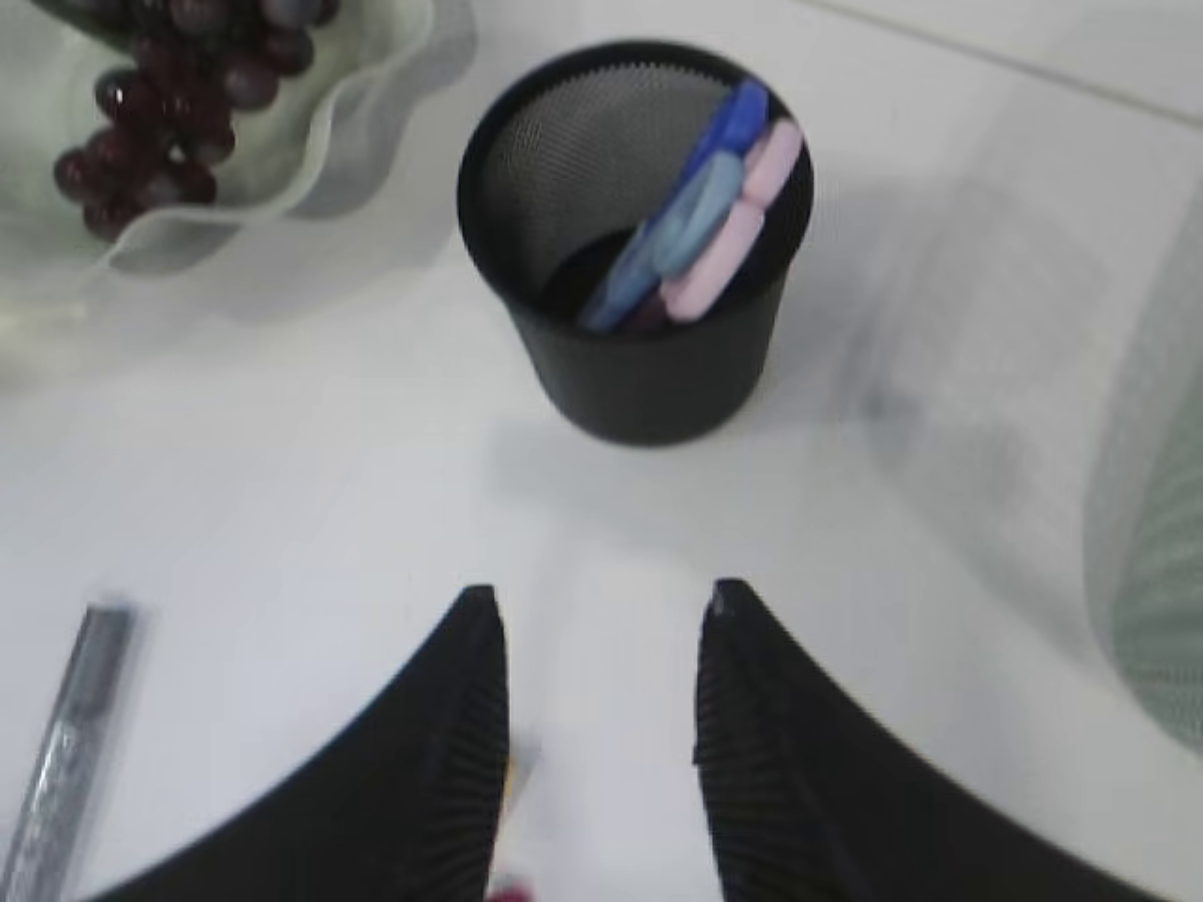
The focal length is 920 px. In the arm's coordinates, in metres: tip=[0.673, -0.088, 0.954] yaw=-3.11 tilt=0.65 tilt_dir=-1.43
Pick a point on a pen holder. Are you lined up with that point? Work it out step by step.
Pen holder: at (638, 247)
Where the gripper would land, going straight down: (633, 615)
Gap right in the picture ≈ 0.005 m
Gap up in the picture ≈ 0.095 m
Picture right, in the arm's axes = (cos(yaw), sin(yaw)) = (cos(-3.11), sin(-3.11)) = (-1.000, -0.032)
Picture up, in the arm's axes = (-sin(yaw), cos(yaw)) = (0.032, -1.000)
Move = gap right × picture right + gap up × picture up = 0.005 × (-1.000, -0.032) + 0.095 × (0.032, -1.000) = (-0.002, -0.095) m
Goal = tip + move = (0.673, -0.088) + (-0.002, -0.095) = (0.671, -0.183) m
Length of the move = √((-0.002)² + (-0.095)²) = 0.095 m
Lined up (within 0.02 m)? 0.095 ≥ 0.02, so no
